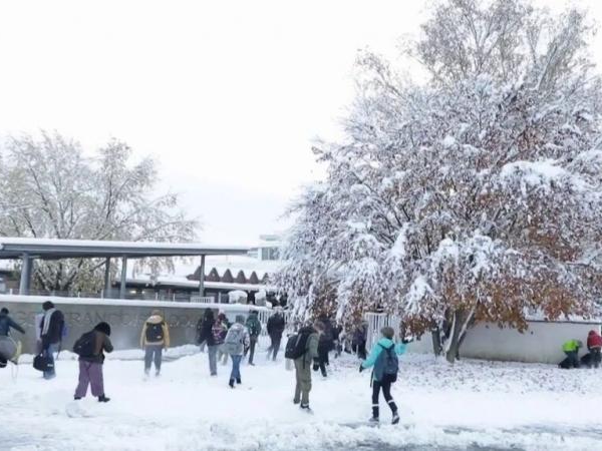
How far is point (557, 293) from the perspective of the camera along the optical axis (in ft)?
70.2

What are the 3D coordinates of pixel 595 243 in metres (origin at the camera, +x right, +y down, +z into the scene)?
(9.41, 0.56, 24.75)

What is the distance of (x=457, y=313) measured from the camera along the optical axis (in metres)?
23.7

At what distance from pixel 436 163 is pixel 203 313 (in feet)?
31.4

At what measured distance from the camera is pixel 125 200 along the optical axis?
40.5 m

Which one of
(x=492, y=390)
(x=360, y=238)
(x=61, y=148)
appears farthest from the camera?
(x=61, y=148)

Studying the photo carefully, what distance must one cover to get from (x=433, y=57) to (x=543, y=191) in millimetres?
10521

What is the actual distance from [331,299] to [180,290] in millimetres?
24311

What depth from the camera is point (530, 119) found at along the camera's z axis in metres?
22.5

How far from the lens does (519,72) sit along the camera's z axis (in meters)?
29.6

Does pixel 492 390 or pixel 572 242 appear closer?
pixel 492 390

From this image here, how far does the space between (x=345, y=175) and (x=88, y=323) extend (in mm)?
8837

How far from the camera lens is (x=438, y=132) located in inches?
900

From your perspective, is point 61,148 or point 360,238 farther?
point 61,148

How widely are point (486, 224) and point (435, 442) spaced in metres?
12.1

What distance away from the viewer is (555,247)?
2277 centimetres

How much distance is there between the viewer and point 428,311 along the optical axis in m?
20.7

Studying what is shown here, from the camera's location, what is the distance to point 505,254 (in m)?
20.6

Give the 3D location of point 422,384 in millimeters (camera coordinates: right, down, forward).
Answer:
(2929, 3822, 18582)

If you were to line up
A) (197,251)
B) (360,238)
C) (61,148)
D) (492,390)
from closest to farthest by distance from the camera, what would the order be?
(492,390) < (360,238) < (197,251) < (61,148)

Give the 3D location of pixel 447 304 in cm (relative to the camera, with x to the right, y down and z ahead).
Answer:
(407, 218, 2142)

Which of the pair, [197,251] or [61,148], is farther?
[61,148]

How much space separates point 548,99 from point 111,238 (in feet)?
74.7
